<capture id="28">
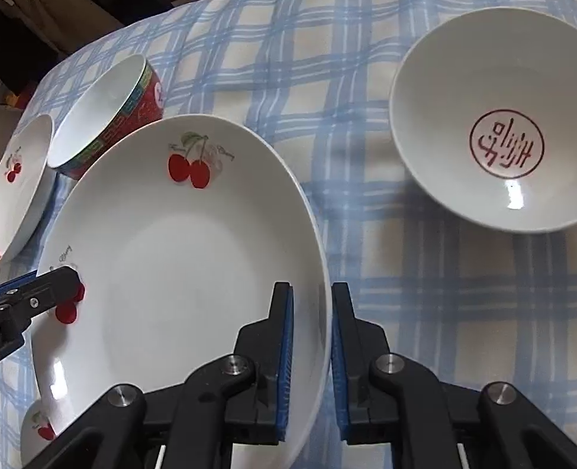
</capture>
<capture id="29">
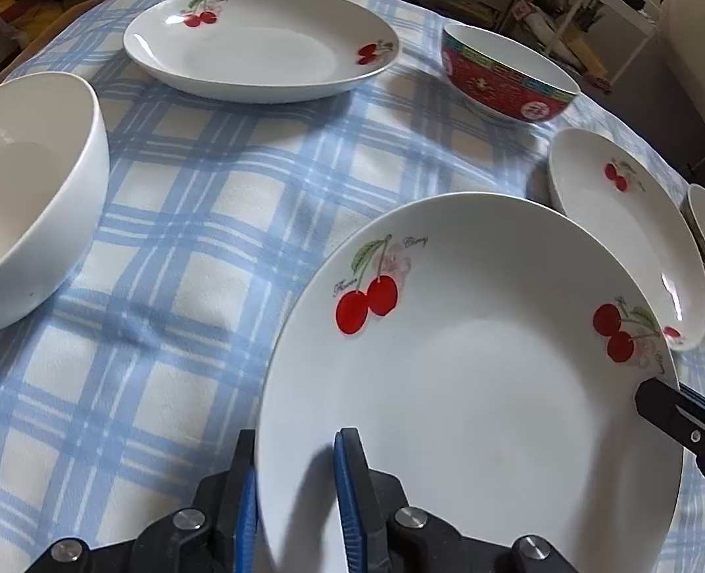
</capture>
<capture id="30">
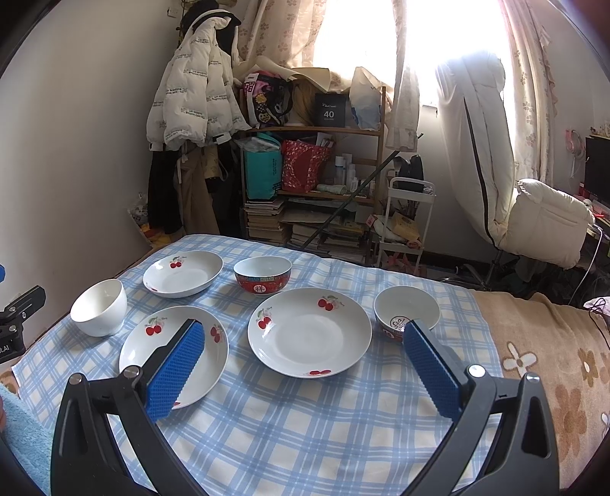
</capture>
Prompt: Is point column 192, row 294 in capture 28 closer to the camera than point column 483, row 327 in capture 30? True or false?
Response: true

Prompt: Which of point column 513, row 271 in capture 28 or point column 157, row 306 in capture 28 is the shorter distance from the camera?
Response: point column 513, row 271 in capture 28

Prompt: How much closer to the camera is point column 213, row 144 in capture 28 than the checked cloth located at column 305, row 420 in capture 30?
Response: 0.073 m

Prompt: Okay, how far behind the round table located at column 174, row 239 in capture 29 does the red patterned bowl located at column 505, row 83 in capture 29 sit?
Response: 0.061 m

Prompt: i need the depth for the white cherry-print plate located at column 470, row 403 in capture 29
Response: 0.146 m

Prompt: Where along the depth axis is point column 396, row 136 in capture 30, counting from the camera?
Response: 0.831 m

